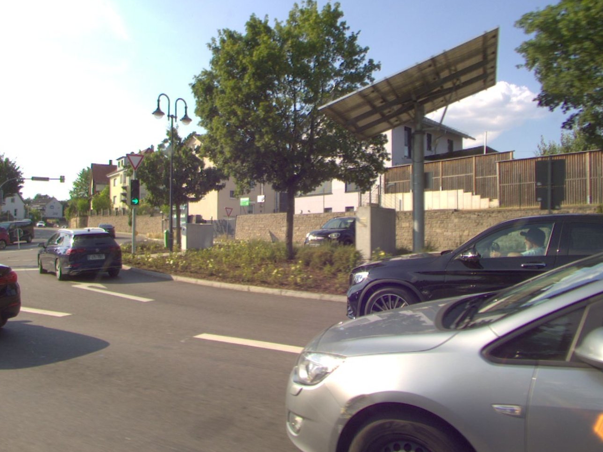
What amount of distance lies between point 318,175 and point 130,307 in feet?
25.3

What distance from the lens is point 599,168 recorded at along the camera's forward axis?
2278cm

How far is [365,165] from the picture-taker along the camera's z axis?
15.7 m

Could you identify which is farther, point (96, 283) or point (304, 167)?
point (304, 167)

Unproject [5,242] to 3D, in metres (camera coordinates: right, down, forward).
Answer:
(-21.88, 1.15, 32.47)

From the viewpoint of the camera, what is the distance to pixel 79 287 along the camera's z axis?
37.4ft

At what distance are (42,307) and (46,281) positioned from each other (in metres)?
4.87

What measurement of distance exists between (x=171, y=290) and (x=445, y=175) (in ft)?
72.9

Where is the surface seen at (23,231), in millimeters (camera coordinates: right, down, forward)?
(-19728, 400, 31287)

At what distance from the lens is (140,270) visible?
47.8 feet

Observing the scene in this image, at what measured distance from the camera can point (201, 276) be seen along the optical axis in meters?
12.4

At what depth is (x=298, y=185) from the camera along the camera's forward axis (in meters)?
15.0

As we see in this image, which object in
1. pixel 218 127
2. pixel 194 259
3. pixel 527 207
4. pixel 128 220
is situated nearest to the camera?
pixel 218 127

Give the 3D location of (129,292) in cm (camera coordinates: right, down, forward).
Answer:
(-409, 151, 1062)

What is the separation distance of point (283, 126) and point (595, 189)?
17829mm

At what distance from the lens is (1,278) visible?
5815 millimetres

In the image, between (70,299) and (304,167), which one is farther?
(304,167)

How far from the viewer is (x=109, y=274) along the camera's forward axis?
14386 mm

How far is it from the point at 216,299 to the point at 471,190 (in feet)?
71.8

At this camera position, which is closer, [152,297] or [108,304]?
[108,304]

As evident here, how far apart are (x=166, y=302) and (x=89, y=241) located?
4867mm

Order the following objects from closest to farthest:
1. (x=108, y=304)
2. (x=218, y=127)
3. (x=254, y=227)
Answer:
1. (x=108, y=304)
2. (x=218, y=127)
3. (x=254, y=227)

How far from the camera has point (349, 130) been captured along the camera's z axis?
12931 mm
